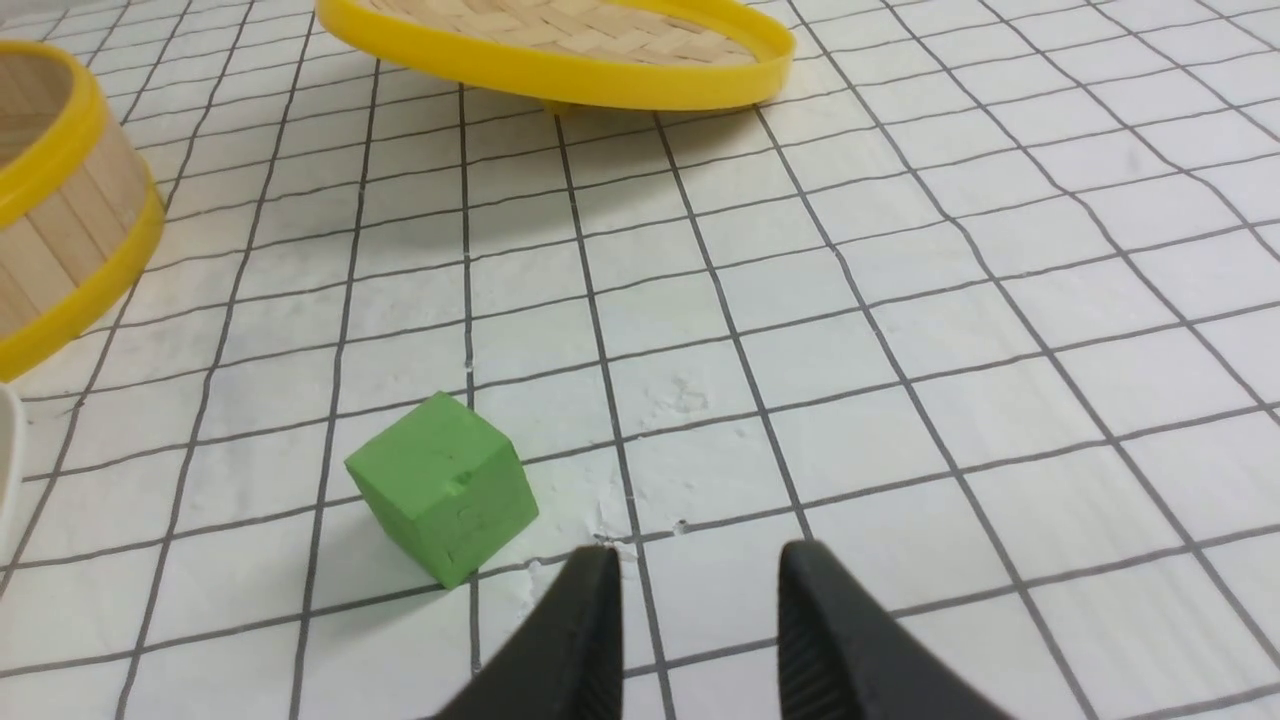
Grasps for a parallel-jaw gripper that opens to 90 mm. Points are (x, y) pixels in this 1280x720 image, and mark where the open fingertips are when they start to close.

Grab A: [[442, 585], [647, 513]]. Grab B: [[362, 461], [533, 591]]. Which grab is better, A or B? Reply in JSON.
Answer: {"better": "B", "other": "finger_hits_object"}

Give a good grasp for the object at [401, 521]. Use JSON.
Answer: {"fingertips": [[321, 492], [603, 508]]}

